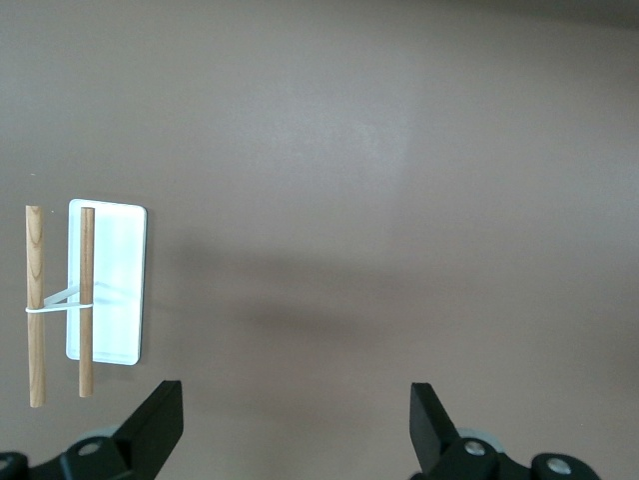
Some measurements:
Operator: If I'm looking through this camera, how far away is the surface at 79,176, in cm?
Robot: ~54.0 centimetres
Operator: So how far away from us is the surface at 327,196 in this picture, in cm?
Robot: ~55.1 centimetres
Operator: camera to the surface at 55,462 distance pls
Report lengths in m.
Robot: ~0.105 metres
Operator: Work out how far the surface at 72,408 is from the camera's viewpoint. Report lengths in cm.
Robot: ~58.9 centimetres
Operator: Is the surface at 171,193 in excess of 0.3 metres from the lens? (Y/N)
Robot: Y
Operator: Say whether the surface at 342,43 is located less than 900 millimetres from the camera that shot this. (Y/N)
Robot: Y
